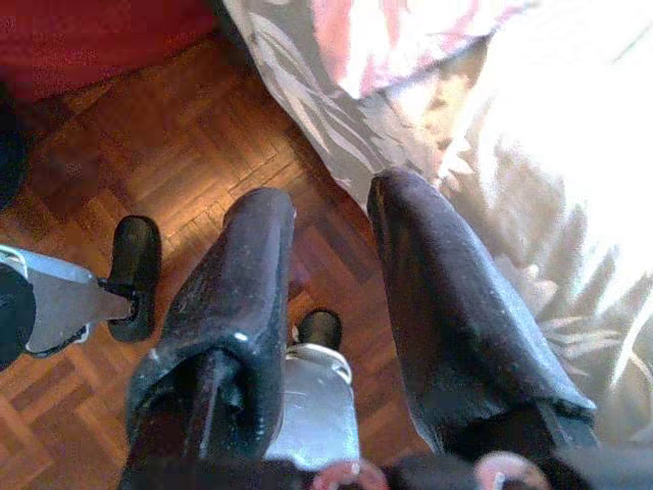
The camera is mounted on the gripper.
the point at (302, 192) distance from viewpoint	650 millimeters
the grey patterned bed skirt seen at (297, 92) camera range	381 millimeters
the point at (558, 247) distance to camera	249 millimeters
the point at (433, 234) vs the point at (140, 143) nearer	the point at (433, 234)
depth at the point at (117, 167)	652 millimeters
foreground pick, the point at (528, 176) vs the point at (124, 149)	the point at (528, 176)
